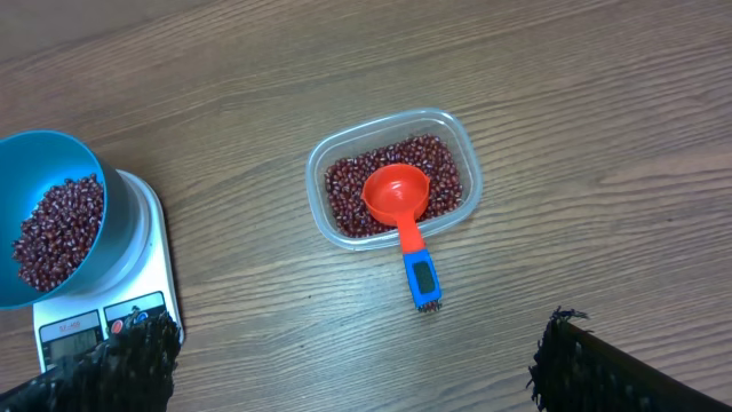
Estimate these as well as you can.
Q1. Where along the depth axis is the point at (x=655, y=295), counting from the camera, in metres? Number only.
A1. 0.365

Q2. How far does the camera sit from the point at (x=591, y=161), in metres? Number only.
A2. 0.404

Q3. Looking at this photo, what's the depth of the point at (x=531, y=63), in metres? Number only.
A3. 0.440

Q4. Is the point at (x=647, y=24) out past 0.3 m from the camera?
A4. Yep

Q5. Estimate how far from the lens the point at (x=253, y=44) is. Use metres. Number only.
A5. 0.487

